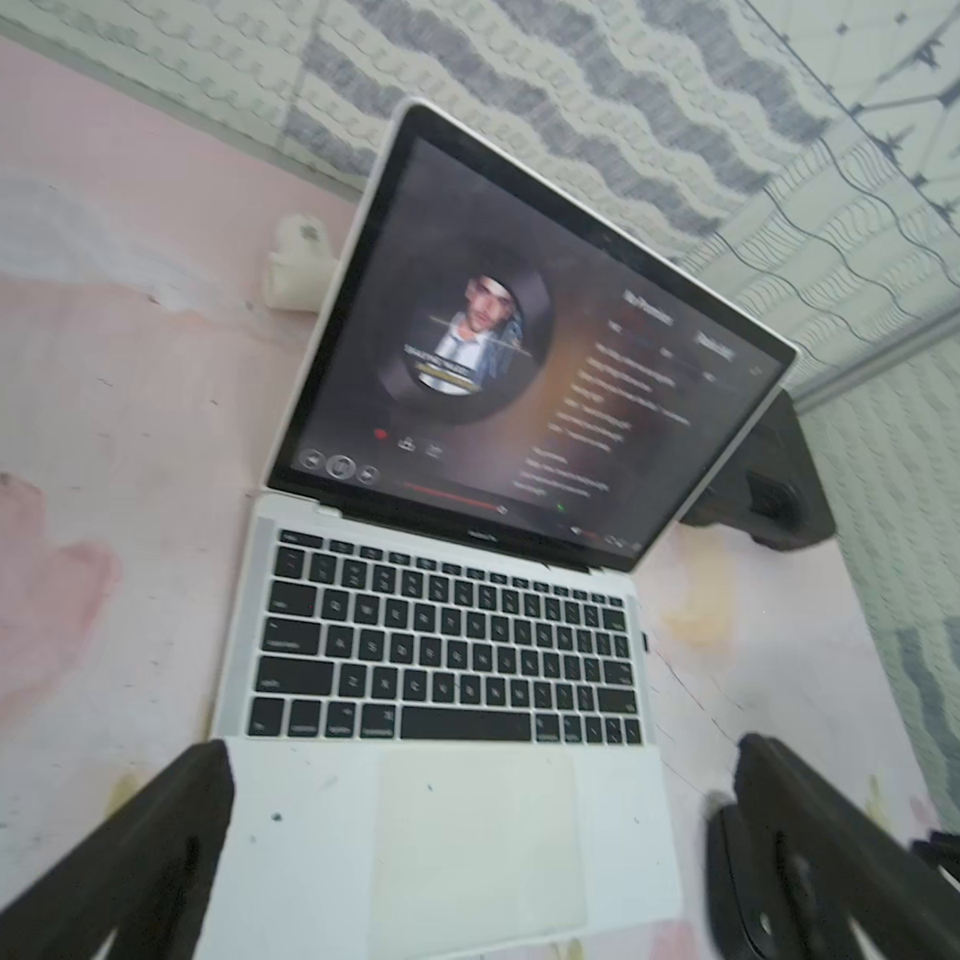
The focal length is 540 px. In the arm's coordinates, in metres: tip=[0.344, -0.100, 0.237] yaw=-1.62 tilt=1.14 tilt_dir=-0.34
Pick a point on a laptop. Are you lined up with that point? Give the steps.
Laptop: at (533, 388)
Going straight down, the gripper lands at: (240, 822)
Error right in the image: about 0.096 m
Error up in the image: about 0.205 m
Image right, in the arm's axes = (cos(yaw), sin(yaw)) = (cos(-1.62), sin(-1.62)) = (-0.049, -0.999)
Image up, in the arm's axes = (-sin(yaw), cos(yaw)) = (0.999, -0.049)
Move = error right * image right + error up * image up = 0.096 * (-0.049, -0.999) + 0.205 * (0.999, -0.049) = (0.200, -0.106) m
New position = tip + move = (0.344, -0.100) + (0.200, -0.106) = (0.544, -0.206) m
Distance to move = sqrt(0.200^2 + (-0.106)^2) = 0.226 m
Lined up (within 0.02 m)? 0.226 >= 0.02, so no
